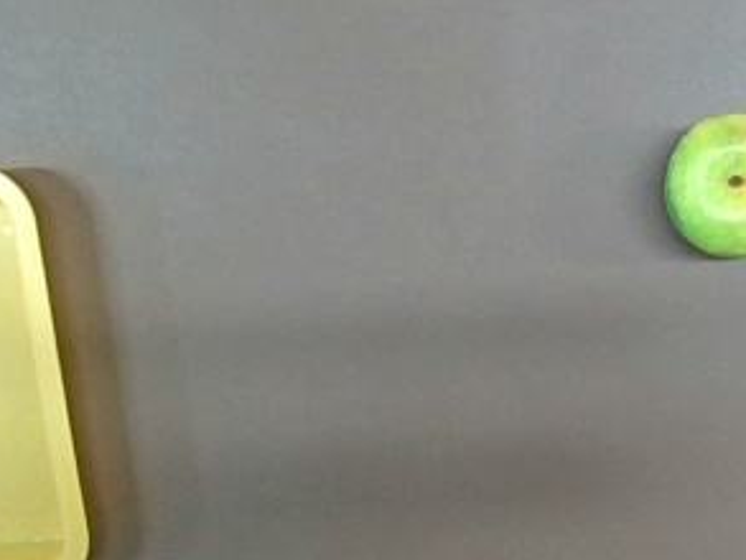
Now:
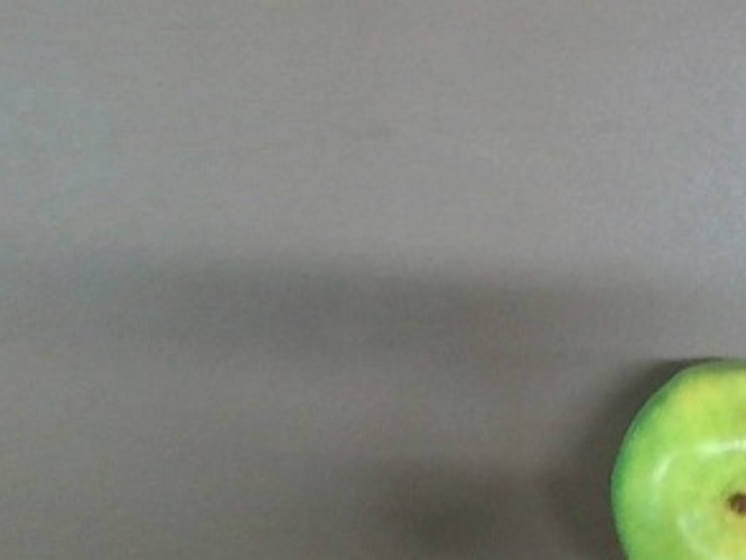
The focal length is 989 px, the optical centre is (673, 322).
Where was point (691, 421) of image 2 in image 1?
[703, 138]
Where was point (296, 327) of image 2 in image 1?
[471, 131]
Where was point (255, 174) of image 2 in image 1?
[438, 44]
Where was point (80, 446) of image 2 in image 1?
[354, 218]
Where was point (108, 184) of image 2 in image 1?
[354, 61]
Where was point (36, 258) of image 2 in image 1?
[317, 109]
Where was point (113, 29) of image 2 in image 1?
out of view
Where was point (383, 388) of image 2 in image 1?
[525, 162]
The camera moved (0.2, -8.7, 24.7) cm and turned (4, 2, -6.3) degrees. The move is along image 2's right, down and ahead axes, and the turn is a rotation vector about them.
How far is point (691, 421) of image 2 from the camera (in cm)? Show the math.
Same point in image 1: (703, 138)
Lens distortion: small
Without the rotation = (703, 138) rotated by (-4, -2, 6.3) degrees = (684, 211)
Disparity in y = 211 − 421 = -210 px
Pixels from centre = 211 − 322 = -111 px
Depth = (focal length × move down − pixels from centre × move ahead) ÷ disparity = (989 × (-8.7) − (-111) × 24.7) ÷ (-210) = (-8604.3 − (-2741.7)) ÷ (-210) = -5862.6 ÷ (-210) = 27.9 cm
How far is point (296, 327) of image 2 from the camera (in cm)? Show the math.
Same point in image 1: (471, 131)
Lens distortion: small
Without the rotation = (471, 131) rotated by (-4, -2, 6.3) degrees = (456, 178)
Disparity in x = 456 − 296 = 160 px
Pixels from centre = 456 − 673 = -217 px
Depth = (focal length × move right − pixels from centre × move ahead) ÷ disparity = (989 × 0.2 − (-217) × 24.7) ÷ 160 = (197.8 − (-5359.9)) ÷ 160 = 5557.7 ÷ 160 = 34.7 cm
